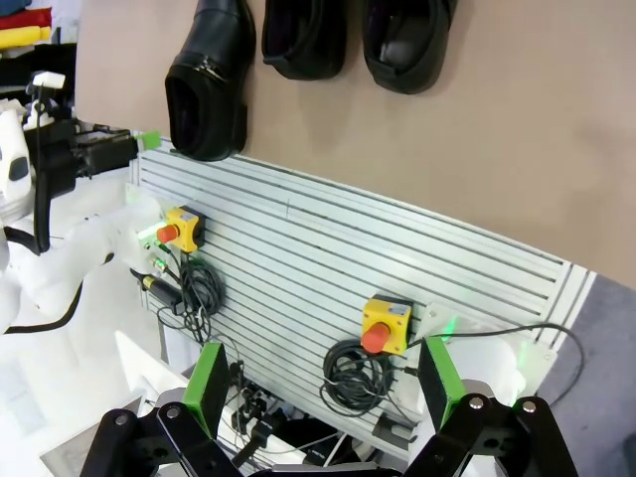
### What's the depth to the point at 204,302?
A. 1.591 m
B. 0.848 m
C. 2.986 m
B

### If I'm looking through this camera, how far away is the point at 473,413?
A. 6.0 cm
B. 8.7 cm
B

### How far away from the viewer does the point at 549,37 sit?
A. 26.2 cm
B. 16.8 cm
A

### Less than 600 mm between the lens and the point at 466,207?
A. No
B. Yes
B

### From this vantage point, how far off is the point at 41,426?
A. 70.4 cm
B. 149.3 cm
B

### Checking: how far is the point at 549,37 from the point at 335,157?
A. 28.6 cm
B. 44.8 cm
A

